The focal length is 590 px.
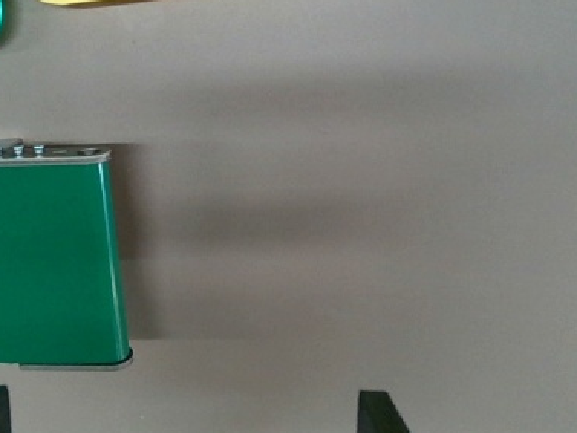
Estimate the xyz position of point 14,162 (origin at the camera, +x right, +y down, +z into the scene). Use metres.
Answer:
(-0.178, -0.035, 0.368)

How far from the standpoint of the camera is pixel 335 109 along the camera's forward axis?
1.413 ft

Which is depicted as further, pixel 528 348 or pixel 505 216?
pixel 528 348

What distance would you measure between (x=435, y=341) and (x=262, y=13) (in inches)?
11.62

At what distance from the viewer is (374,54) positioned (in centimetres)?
41.7

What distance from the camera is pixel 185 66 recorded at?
0.42m

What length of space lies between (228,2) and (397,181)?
179 mm

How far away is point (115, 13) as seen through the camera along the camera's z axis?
0.40m

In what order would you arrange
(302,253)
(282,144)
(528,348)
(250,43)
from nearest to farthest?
1. (250,43)
2. (282,144)
3. (302,253)
4. (528,348)

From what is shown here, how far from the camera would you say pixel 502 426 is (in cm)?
53.2

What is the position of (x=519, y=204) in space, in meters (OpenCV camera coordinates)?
(0.171, -0.010, 0.460)

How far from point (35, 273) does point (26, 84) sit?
0.459 ft

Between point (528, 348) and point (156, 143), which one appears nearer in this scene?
point (156, 143)

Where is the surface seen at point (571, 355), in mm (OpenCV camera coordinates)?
(228, 112, 508)

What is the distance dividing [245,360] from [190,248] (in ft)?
0.36

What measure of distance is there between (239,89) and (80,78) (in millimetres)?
117

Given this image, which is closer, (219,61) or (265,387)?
(219,61)

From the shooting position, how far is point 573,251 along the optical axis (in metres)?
0.47

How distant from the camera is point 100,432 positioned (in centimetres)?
53.1

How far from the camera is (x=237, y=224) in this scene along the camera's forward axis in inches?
18.13

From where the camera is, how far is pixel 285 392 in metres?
0.52

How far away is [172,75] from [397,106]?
16.3 centimetres

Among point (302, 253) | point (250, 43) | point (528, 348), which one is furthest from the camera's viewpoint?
point (528, 348)
